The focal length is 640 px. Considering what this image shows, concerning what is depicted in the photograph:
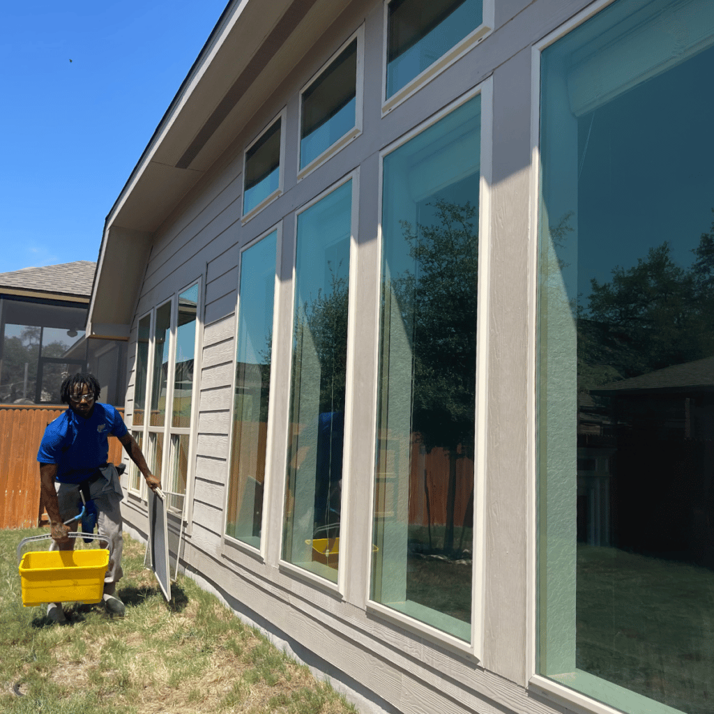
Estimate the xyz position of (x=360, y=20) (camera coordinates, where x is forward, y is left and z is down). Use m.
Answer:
(3.85, -0.02, -2.02)

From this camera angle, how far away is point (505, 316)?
2.52 metres

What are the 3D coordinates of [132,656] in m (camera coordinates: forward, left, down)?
(3.93, 1.38, 1.84)

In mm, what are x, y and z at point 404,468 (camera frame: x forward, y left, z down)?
(3078, -226, 537)

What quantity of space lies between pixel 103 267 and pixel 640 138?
851cm

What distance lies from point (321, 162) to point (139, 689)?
3.30m

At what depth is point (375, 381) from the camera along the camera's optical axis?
3.35 m

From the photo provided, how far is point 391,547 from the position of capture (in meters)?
3.12

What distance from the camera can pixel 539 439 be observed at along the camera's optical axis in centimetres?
232

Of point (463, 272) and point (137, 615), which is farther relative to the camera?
point (137, 615)

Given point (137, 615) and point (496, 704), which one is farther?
point (137, 615)

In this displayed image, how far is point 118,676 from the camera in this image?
3.63 meters

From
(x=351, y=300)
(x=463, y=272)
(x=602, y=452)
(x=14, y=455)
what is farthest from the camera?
(x=14, y=455)

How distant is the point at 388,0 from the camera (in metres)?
3.56

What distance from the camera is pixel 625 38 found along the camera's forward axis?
7.10ft

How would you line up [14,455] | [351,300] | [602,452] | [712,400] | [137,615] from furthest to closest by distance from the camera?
[14,455]
[137,615]
[351,300]
[602,452]
[712,400]

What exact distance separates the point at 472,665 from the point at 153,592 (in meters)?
3.75

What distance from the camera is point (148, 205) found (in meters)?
8.08

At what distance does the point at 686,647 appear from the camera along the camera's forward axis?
1782 mm

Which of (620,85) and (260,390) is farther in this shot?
(260,390)

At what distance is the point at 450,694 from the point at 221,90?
4685 mm

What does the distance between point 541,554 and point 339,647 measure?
163 centimetres

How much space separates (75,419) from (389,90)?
3.21 meters
